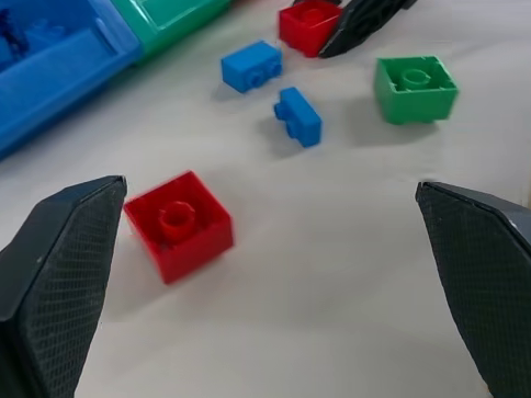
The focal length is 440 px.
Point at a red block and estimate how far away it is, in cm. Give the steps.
Position in the image: (179, 219)
Edge pixels: (160, 185), (205, 263)
Apparent size = sqrt((205 - 160)**2 + (263 - 185)**2) = 90 px
Physical size ~ 3.7 cm
Distance = focal length * physical size / apparent size = 440 * 3.7 / 90 = 18.1 cm
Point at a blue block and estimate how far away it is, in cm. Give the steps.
Position in the image: (252, 66)
Edge pixels: (223, 81), (281, 54)
Apparent size = sqrt((281 - 223)**2 + (81 - 54)**2) = 64 px
Physical size ~ 3.8 cm
Distance = focal length * physical size / apparent size = 440 * 3.8 / 64 = 26.1 cm
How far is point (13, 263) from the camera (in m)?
0.064
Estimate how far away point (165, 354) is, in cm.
14.9
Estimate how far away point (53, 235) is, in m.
0.069
